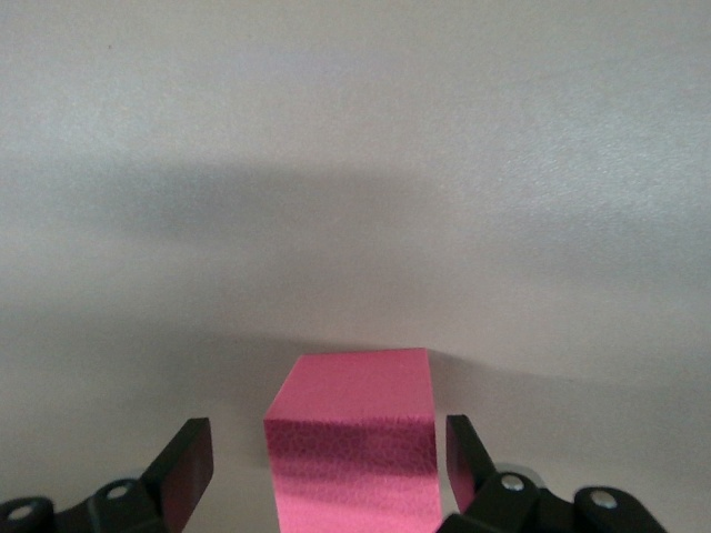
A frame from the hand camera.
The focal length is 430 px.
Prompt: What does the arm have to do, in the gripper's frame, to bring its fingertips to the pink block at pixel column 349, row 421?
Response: 0.3 in right; 0.4 in up; 0.7 in back

